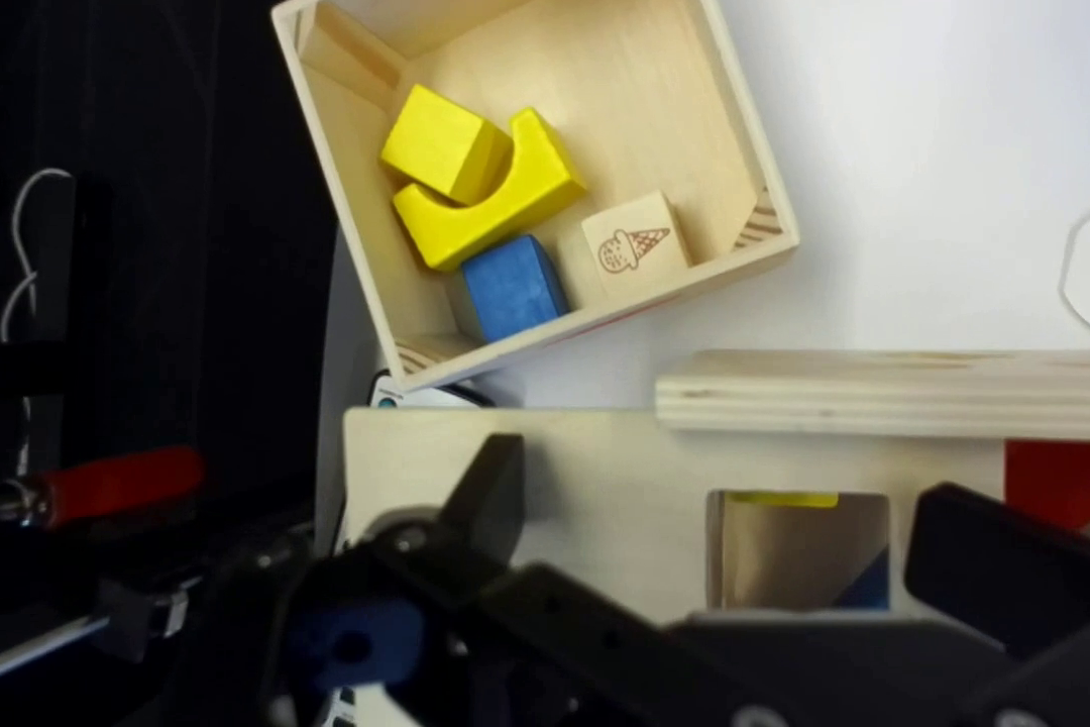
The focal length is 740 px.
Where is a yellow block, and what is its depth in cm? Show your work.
Pixel: (444, 147)
Opposite edges: (428, 186), (467, 110)
Apparent size = sqrt((467 - 428)^2 + (186 - 110)^2) = 85 px
Physical size ≈ 2.9 cm
Distance from the camera = focal length * physical size / apparent size = 740 * 2.9 / 85 = 25.2 cm
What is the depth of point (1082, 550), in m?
0.108
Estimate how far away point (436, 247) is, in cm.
26.3
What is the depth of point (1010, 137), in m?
0.241
